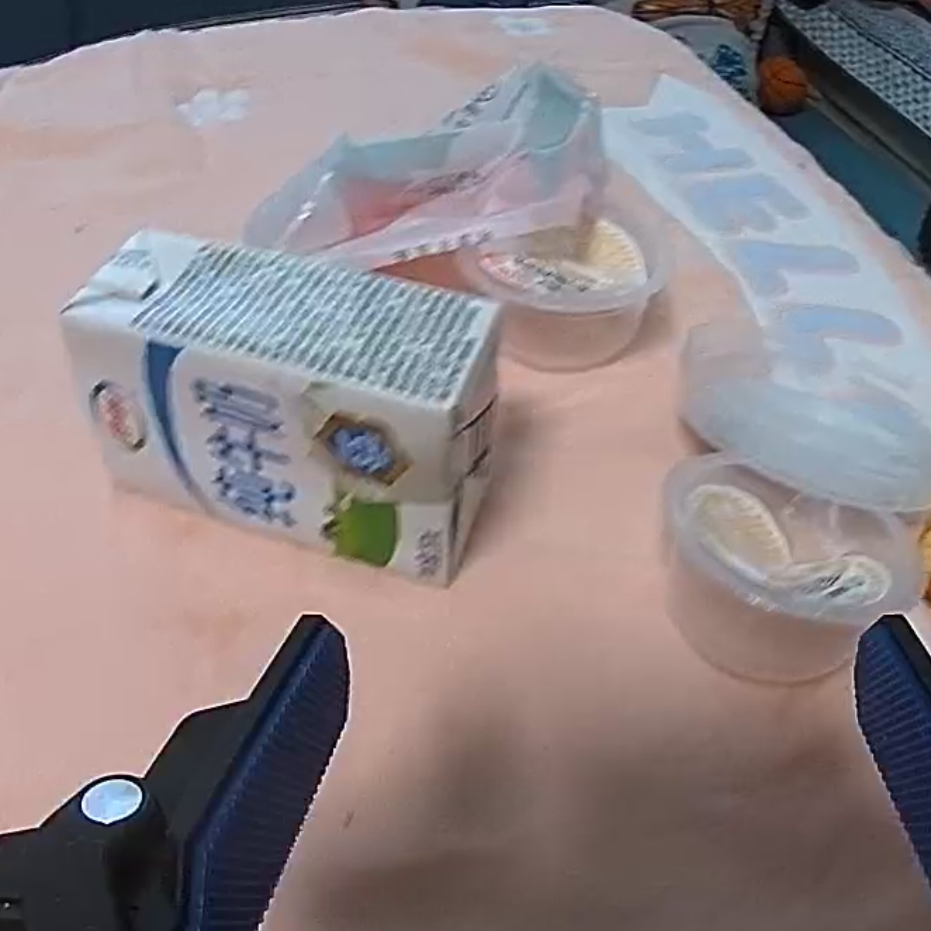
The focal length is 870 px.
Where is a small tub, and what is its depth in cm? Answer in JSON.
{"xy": [779, 581], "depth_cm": 19.2}
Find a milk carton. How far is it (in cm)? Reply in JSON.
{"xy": [296, 397], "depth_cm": 18.2}
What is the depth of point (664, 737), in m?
0.197
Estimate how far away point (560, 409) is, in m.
0.274
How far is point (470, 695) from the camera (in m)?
0.199
